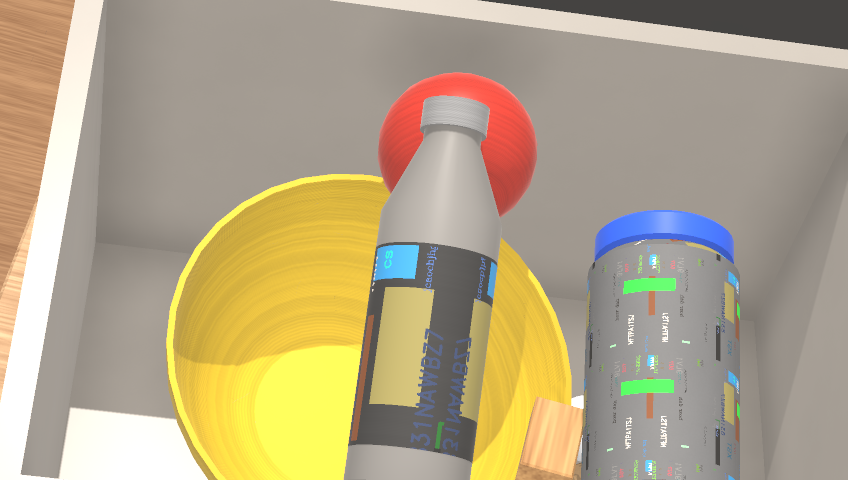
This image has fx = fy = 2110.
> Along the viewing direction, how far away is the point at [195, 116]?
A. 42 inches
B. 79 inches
A. 42 inches
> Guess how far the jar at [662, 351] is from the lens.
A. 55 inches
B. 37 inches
B. 37 inches
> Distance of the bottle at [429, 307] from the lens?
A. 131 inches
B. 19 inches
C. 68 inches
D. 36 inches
D. 36 inches
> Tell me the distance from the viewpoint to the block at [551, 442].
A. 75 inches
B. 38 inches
B. 38 inches
